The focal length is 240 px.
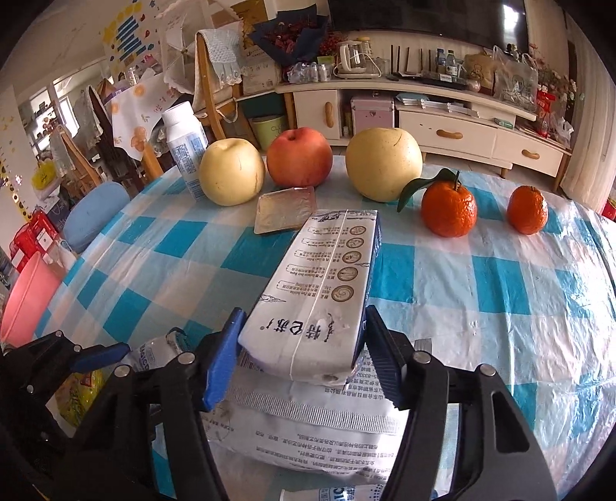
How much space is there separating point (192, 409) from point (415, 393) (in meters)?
0.069

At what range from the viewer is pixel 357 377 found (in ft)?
0.356

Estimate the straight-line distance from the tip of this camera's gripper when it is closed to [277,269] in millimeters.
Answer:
31

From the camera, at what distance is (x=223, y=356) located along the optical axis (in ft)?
0.272

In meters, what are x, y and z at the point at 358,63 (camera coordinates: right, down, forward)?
(0.274, -0.956, 0.895)

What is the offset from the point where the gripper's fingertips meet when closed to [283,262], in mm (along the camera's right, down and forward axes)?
(-14, -30, 11)

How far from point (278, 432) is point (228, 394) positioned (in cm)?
3.5

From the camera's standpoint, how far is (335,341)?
0.299 ft

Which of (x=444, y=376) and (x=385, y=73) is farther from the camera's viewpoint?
(x=385, y=73)

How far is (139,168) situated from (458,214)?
1.640 m

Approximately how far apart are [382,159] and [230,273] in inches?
6.73

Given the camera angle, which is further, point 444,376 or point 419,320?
point 419,320

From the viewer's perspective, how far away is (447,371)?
0.063m

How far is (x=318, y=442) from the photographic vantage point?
0.085 m

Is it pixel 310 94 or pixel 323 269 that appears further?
pixel 310 94

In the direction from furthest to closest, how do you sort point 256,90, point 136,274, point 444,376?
1. point 256,90
2. point 136,274
3. point 444,376

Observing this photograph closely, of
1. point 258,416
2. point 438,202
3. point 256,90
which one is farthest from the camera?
point 256,90

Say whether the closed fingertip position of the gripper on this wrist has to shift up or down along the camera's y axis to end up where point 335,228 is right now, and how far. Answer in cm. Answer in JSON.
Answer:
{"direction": "up", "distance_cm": 5.2}

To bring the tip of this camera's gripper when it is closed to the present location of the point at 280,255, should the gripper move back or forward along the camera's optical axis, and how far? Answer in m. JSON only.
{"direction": "forward", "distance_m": 0.078}

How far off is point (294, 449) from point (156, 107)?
4.884 feet

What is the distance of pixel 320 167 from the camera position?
247 mm

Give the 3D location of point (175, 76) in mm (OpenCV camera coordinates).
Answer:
(-682, -927, 854)

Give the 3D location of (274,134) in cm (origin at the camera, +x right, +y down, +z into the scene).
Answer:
(-18.6, -72.6, 133.3)

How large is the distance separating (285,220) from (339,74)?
113.9 centimetres

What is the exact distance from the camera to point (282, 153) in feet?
0.775

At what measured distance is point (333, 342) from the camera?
3.58 inches

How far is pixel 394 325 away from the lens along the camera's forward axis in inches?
5.74
